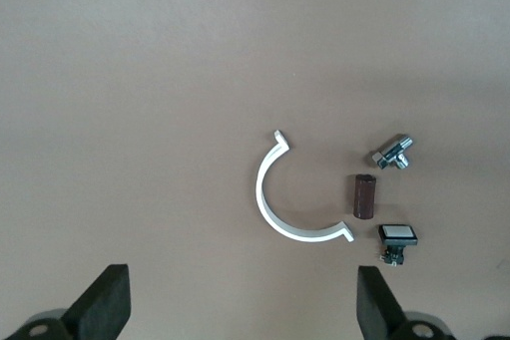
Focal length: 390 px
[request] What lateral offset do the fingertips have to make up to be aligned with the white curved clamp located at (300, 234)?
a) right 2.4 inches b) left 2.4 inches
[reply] a
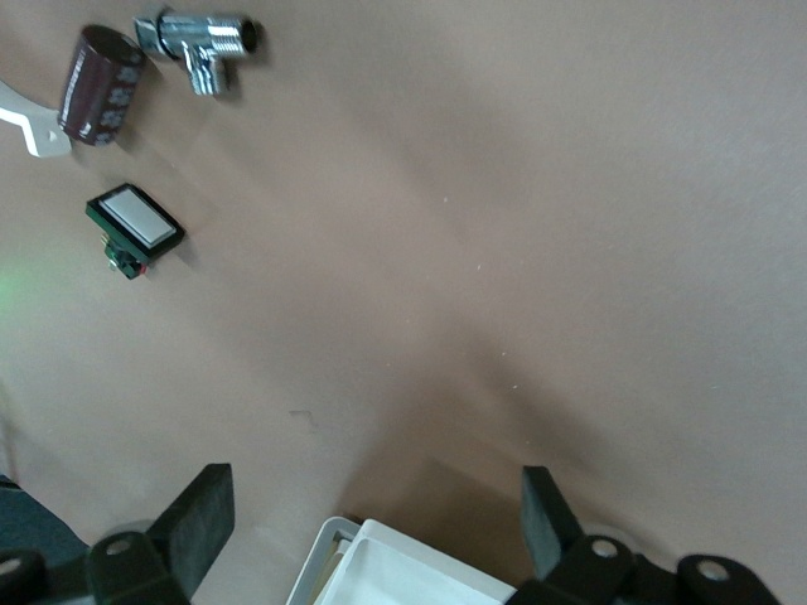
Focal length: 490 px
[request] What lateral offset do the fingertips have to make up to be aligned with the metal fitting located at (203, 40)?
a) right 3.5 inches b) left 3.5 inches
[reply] b
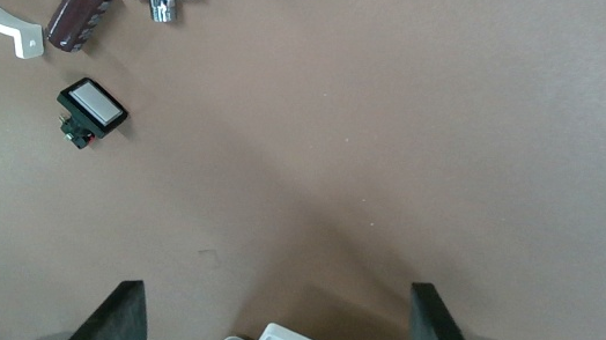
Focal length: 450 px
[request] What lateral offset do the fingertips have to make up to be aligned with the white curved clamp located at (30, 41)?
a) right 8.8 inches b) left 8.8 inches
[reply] b
